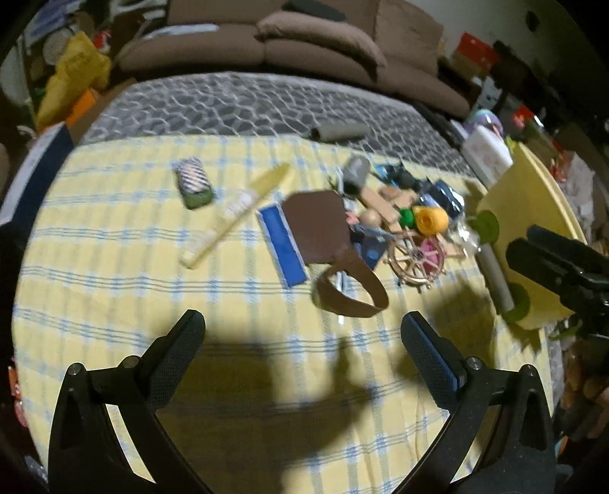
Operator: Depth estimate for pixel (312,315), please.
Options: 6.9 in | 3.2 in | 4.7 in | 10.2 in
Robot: 6.9 in
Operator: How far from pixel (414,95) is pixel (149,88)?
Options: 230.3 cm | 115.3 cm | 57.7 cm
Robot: 115.3 cm
